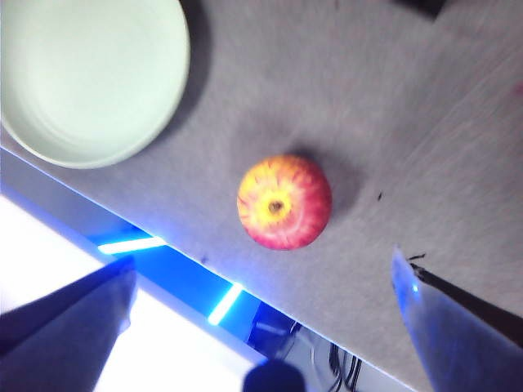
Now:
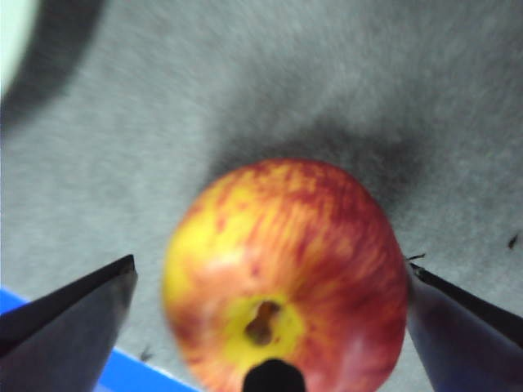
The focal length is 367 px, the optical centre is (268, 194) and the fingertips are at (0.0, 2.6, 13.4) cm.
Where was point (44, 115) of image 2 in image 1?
[171, 138]
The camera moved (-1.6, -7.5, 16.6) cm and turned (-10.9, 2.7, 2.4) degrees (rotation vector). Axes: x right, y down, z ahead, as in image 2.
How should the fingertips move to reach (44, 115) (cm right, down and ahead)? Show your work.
In image 1: (171, 138)
Lens distortion: small
With the camera's turn undone = (171, 138) rotated by (10.9, -2.7, -2.4) degrees = (143, 67)
Disparity in x = 143 - 44 = 99 px
Pixels from centre = 143 - 268 = -125 px
Depth = (focal length * move right - pixels from centre * move ahead) / disparity = (367 * (-1.6) - (-125) * 16.6) / 99 = (-587.2 - (-2075)) / 99 = 1487.8 / 99 = 15.0 cm
Right of the camera = (x - centre x) * depth / focal length = (44 - 268) * 15.0 / 367 = -9.2 cm
Down from the camera = (y - centre y) * depth / focal length = (115 - 194) * 15.0 / 367 = -3.2 cm
From the fingertips = (right, down, depth) - fingertips = (-9.2, -3.2, 15.0) - (0.0, 2.6, 13.4) = (-9.2, -5.8, 1.6) cm
Would closing now pinch that exact spot? no
